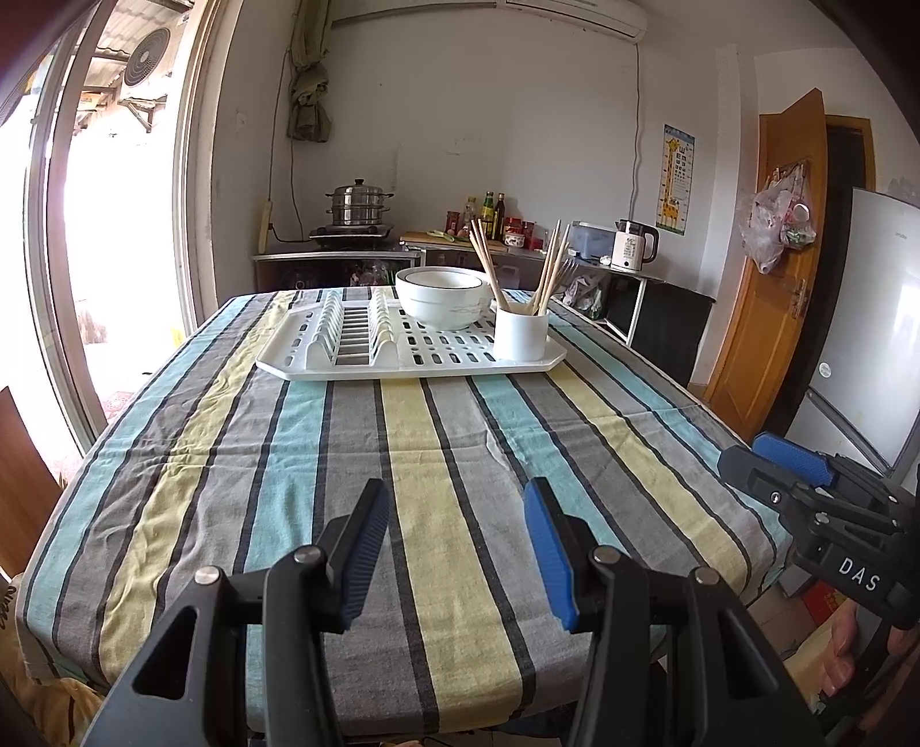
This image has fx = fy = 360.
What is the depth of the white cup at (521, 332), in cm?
44.3
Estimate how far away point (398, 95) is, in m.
1.305
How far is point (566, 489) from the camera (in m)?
0.262
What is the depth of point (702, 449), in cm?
32.1
